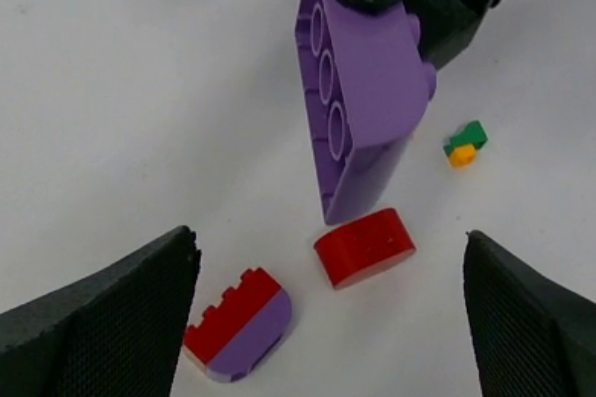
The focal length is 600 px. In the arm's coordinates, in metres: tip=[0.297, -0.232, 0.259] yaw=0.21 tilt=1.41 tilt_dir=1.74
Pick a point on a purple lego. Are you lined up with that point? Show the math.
Purple lego: pixel (368, 84)
Where the gripper would land if lowered straight down: (326, 238)
Error right in the image ≈ 0.001 m
Error up in the image ≈ 0.016 m
Image right, in the arm's axes = (cos(yaw), sin(yaw)) = (cos(0.21), sin(0.21)) = (0.978, 0.208)
Image up, in the arm's axes = (-sin(yaw), cos(yaw)) = (-0.208, 0.978)
Move = error right × image right + error up × image up = 0.001 × (0.978, 0.208) + 0.016 × (-0.208, 0.978) = (-0.002, 0.016) m
Target = tip + move = (0.297, -0.232) + (-0.002, 0.016) = (0.295, -0.216) m
Distance to move = √((-0.002)² + 0.016²) = 0.016 m
Lined up (within 0.02 m)? 0.016 < 0.02, so yes
